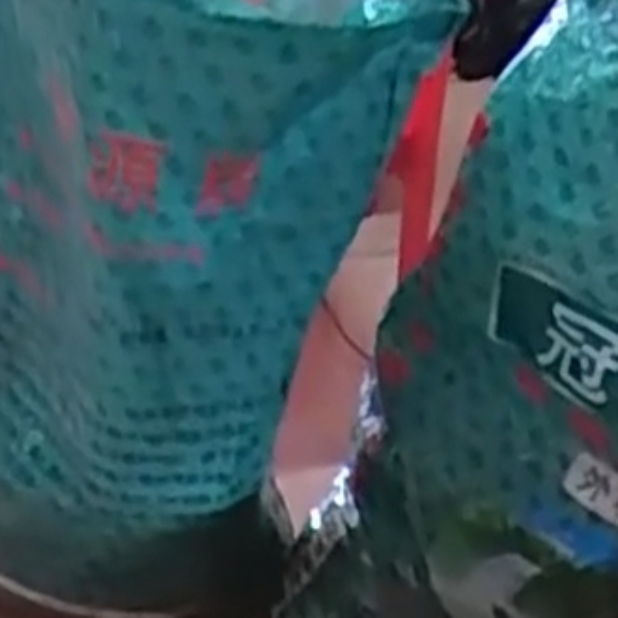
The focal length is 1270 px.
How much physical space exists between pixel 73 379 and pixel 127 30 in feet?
0.872

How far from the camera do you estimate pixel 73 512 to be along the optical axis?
932mm

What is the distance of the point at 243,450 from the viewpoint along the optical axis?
92.2cm

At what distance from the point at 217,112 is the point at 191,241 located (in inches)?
3.33

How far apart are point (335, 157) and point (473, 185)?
116 millimetres

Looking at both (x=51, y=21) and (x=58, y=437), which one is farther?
(x=58, y=437)

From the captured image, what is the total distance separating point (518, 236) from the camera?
2.851 feet

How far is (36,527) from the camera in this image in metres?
0.971

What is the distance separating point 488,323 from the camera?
3.038 ft

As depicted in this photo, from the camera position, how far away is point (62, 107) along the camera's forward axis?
80.0 cm

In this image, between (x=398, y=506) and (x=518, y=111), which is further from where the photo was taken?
(x=398, y=506)

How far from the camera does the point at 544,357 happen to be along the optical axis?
894 millimetres

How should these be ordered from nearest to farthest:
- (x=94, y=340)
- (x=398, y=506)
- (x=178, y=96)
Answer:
(x=178, y=96)
(x=94, y=340)
(x=398, y=506)

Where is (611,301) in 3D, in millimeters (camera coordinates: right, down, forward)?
(191, -4, 839)

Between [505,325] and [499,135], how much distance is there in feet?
0.435

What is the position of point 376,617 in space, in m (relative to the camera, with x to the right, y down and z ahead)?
(0.055, 0.253, 1.040)

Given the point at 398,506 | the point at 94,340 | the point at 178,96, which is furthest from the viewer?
the point at 398,506

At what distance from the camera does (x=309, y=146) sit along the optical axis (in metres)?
0.816

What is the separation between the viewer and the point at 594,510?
0.904 metres

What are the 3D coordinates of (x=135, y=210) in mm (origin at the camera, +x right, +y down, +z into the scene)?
(-108, -62, 789)

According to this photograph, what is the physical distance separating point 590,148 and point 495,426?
226 millimetres

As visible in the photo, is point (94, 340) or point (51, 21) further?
point (94, 340)

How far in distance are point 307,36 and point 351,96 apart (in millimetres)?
70
